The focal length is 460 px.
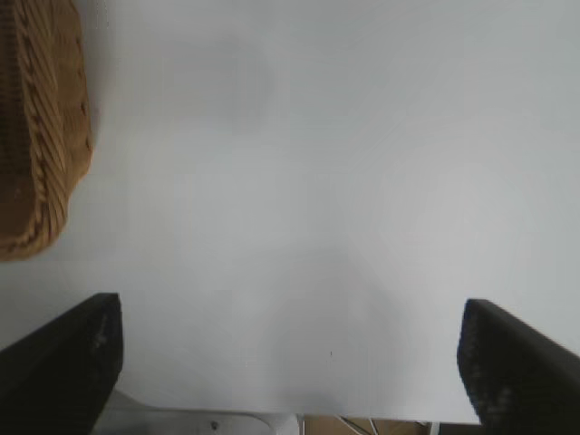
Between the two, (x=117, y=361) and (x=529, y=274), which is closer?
(x=117, y=361)

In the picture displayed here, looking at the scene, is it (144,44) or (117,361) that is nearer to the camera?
(117,361)

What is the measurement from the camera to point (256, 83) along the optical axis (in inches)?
12.09

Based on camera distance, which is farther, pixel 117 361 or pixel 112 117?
pixel 112 117

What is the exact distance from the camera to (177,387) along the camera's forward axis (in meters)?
0.348

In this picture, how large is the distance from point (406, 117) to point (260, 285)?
0.154 metres

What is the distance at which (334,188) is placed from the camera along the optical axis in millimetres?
318

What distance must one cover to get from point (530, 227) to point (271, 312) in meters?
0.189

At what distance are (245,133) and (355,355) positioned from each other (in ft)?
0.584

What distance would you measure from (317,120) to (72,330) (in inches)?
9.38

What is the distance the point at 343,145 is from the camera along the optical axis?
0.313m

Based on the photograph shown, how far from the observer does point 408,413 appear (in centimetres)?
34.5

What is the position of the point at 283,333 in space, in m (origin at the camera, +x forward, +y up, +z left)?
(0.338, -0.092, 0.007)

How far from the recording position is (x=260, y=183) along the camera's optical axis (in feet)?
1.047

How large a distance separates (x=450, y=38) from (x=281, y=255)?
0.181 metres

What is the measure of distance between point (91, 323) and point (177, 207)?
226mm

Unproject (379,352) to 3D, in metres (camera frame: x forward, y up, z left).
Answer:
(0.338, -0.106, -0.062)

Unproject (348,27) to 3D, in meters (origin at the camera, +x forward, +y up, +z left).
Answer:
(0.299, 0.115, -0.035)

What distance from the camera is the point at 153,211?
32.5 cm

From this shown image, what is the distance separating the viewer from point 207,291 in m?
0.334

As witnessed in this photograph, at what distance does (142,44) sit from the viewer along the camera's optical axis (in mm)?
304
